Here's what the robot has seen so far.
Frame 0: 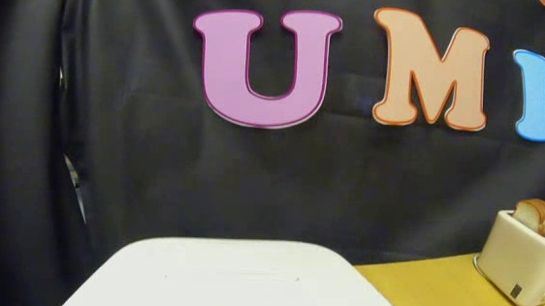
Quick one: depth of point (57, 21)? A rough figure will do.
453 mm.
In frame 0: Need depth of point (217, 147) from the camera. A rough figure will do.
621 mm.
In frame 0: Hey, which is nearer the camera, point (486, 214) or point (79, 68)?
Point (79, 68).
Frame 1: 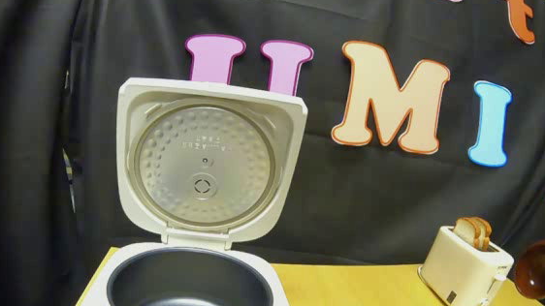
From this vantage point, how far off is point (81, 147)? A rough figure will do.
625 mm.
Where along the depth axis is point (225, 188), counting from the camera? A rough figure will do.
390 mm.
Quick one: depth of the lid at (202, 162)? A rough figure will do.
374 mm.
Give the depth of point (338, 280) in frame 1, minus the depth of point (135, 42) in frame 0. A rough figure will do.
89 mm.
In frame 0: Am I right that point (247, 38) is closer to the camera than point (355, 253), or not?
Yes.
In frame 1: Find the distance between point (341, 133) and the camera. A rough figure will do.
748 mm.
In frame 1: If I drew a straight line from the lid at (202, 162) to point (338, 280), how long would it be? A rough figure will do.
473 mm.
